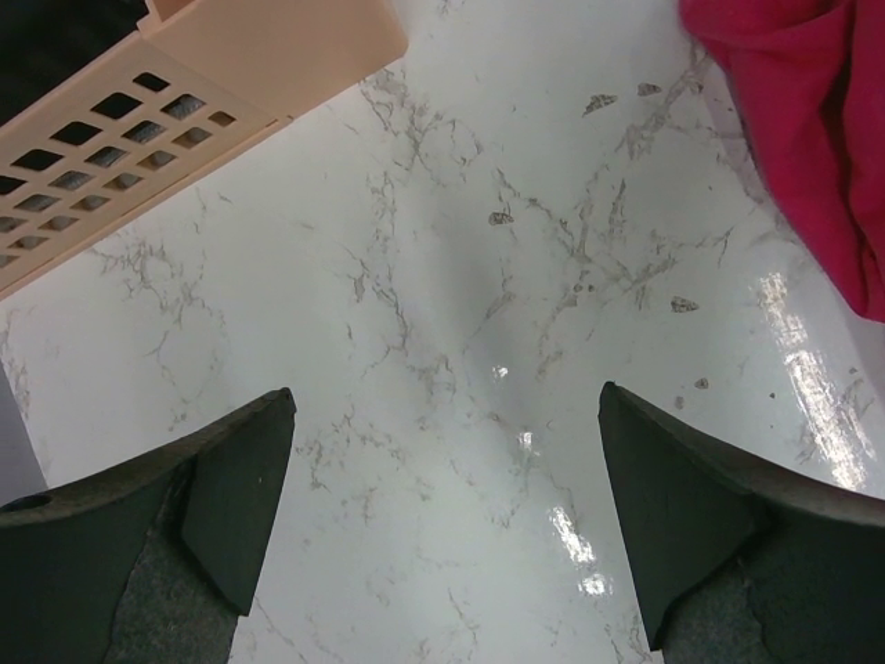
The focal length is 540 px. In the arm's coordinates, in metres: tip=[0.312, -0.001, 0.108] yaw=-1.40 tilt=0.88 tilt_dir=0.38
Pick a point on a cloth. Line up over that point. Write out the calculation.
Cloth: at (804, 61)
Where the gripper would land: (501, 370)
Gap right in the image ≈ 0.108 m
Gap up in the image ≈ 0.109 m
Image right, in the arm's axes = (cos(yaw), sin(yaw)) = (cos(-1.40), sin(-1.40)) = (0.170, -0.985)
Image up, in the arm's axes = (-sin(yaw), cos(yaw)) = (0.985, 0.170)
Move = gap right × image right + gap up × image up = 0.108 × (0.170, -0.985) + 0.109 × (0.985, 0.170) = (0.126, -0.088) m
New position = tip + move = (0.312, -0.001) + (0.126, -0.088) = (0.438, -0.089) m
Length of the move = √(0.126² + (-0.088)²) = 0.154 m
Lined up already (within 0.02 m)? 0.154 ≥ 0.02, so no
